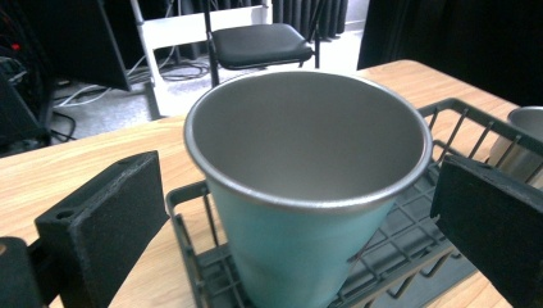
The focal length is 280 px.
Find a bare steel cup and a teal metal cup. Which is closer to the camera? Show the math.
Bare steel cup: at (533, 119), depth ≈ 25.3 cm
Teal metal cup: at (307, 193), depth ≈ 16.1 cm
Depths: 16.1 < 25.3
Closer to the camera: teal metal cup
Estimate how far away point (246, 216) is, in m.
0.08
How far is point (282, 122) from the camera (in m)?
0.14
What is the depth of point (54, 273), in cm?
5.6
